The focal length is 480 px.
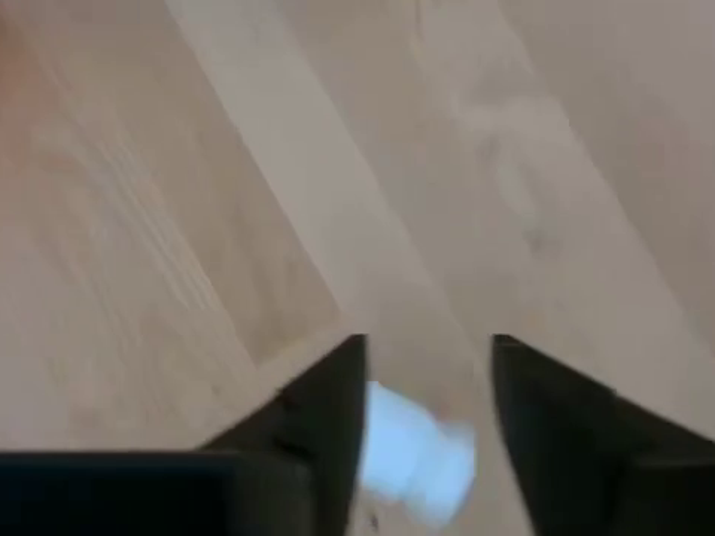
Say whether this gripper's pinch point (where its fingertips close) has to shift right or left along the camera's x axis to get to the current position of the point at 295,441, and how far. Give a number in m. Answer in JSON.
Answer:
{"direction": "left", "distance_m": 0.023}

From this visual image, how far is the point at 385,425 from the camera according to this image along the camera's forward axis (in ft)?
0.707

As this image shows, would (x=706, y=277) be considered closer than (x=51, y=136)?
Yes

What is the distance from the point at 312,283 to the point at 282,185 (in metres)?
0.049

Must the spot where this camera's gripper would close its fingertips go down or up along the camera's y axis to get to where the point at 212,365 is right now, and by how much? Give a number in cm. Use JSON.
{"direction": "down", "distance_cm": 2.7}

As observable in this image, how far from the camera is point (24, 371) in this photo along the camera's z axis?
239mm

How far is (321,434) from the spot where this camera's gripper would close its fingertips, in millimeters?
49

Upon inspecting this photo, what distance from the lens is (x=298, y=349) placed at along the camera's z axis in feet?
0.752

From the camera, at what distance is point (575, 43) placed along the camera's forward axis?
0.226 meters

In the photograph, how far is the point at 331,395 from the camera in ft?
0.243

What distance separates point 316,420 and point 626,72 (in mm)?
236

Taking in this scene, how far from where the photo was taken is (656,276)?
21.8 cm

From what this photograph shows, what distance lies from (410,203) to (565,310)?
0.289 ft

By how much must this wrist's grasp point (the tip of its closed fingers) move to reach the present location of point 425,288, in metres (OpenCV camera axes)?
(0.016, -0.009, 0.118)

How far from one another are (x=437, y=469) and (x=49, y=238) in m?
0.216

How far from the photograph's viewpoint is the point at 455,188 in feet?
0.746

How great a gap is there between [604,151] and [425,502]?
0.602 ft

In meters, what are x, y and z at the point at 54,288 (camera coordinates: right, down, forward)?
(-0.147, 0.010, 0.240)

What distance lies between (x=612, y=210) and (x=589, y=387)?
17.5 cm

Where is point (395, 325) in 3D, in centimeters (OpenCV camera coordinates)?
(1.8, 2.7, 22.6)

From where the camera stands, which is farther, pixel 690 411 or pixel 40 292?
pixel 40 292

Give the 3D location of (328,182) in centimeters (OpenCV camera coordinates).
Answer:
(-1.4, -4.1, 23.2)

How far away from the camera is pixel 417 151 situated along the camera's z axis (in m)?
0.230

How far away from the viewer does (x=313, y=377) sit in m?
0.083
